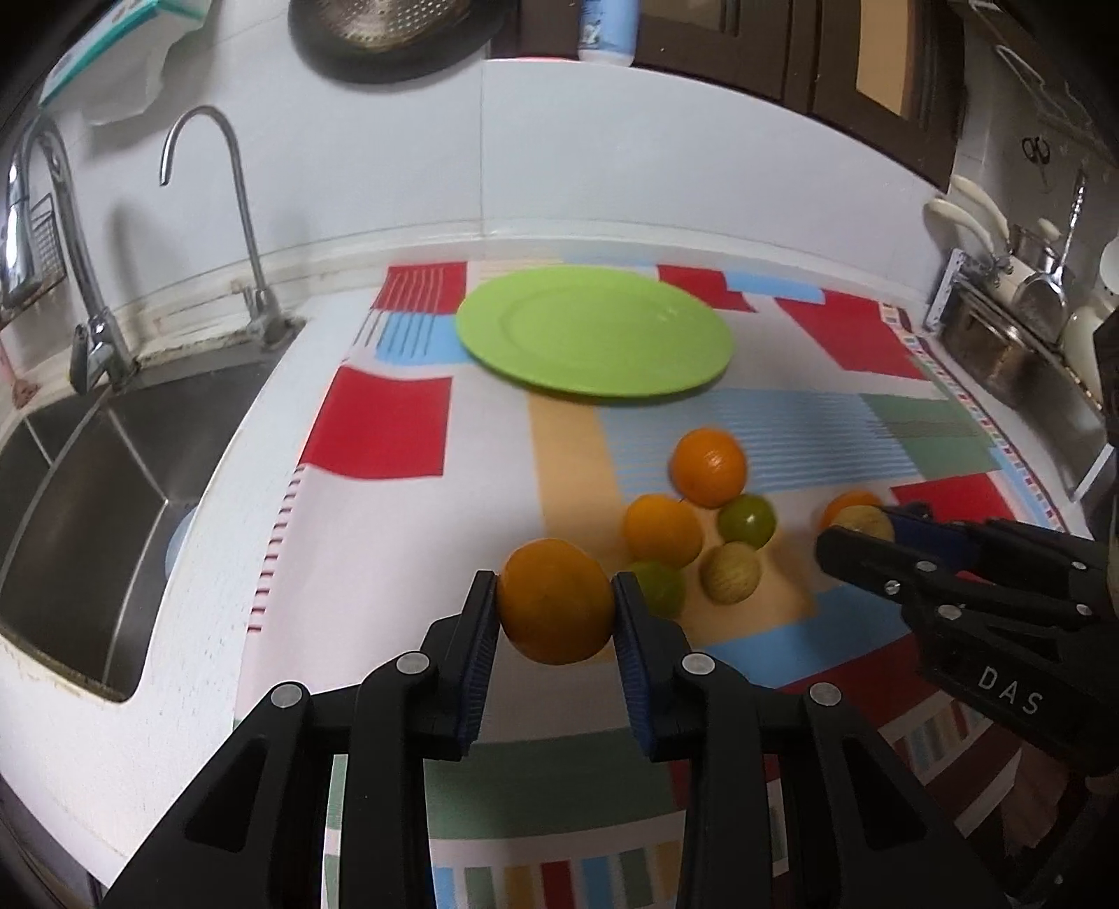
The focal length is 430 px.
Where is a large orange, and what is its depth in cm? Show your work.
Position in the image: (553, 591)
Edge pixels: (544, 539), (565, 664)
Size in the image = sqrt((565 - 544)**2 + (664 - 539)**2) = 127 px
Real size ~ 3.2 cm
Depth = focal length * real size / size in the image = 430 * 3.2 / 127 = 10.8 cm
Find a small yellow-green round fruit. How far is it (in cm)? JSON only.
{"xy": [732, 566], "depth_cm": 16.5}
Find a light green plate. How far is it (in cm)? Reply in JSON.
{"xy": [580, 329], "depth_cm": 32.9}
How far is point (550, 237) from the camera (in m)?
0.404
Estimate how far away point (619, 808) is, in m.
0.117
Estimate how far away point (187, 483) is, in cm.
41.8
